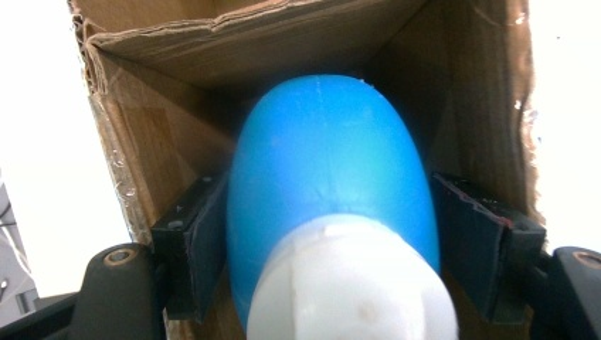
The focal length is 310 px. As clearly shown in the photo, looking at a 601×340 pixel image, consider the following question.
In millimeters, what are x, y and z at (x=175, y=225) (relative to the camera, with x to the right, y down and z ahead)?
(-28, 12, 68)

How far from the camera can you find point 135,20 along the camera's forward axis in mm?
98

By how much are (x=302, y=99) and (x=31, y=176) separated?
295mm

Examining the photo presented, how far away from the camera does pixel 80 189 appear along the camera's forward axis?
0.859ft

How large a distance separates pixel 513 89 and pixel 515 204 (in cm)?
2.8

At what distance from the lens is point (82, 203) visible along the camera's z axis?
0.263 meters

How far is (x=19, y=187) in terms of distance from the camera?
26.7 centimetres

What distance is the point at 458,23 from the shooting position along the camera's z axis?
87mm

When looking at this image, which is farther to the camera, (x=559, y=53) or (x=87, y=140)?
(x=87, y=140)

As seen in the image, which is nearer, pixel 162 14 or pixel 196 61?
pixel 196 61

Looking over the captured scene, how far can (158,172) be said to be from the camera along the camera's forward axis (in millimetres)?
79

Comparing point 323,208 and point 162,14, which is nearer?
point 323,208

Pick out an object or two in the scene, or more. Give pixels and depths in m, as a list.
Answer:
- blue bottle [329,176]: 0.074 m

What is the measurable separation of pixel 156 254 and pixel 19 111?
288mm

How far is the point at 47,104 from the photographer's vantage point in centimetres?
25.4

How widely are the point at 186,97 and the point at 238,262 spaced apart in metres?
0.073

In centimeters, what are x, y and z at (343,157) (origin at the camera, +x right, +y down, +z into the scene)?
(1.1, -0.3, 7.7)

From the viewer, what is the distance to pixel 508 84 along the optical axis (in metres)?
0.075
